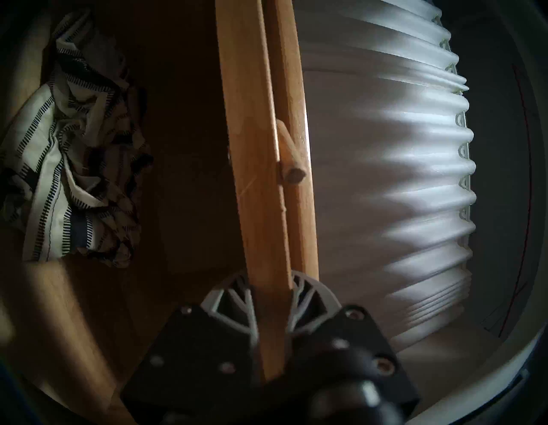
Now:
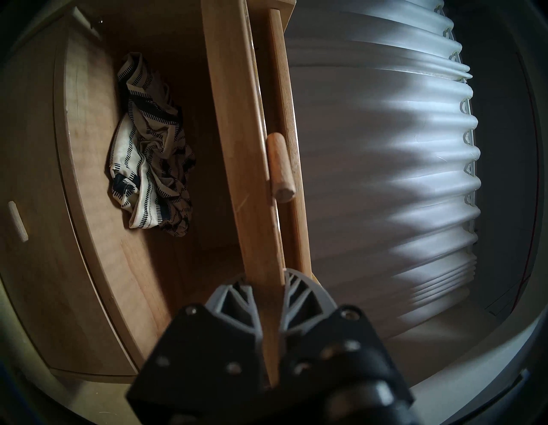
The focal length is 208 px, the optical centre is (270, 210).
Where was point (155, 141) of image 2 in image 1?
[78, 120]
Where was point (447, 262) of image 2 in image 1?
[443, 279]
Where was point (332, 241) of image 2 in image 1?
[325, 259]
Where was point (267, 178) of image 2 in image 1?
moved
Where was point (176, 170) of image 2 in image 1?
[115, 168]
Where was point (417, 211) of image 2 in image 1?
[414, 227]
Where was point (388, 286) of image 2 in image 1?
[384, 306]
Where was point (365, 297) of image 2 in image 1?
hidden
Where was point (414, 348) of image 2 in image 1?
[409, 369]
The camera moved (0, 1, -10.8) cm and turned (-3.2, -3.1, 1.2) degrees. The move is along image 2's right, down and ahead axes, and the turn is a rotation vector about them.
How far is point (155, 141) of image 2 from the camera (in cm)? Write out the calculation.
Match in image 1: (78, 120)
Lens distortion: too large to triangulate
Depth ≈ 24.4 cm
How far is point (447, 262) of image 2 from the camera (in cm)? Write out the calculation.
Match in image 1: (443, 279)
Lens distortion: too large to triangulate
Depth ≈ 147.3 cm
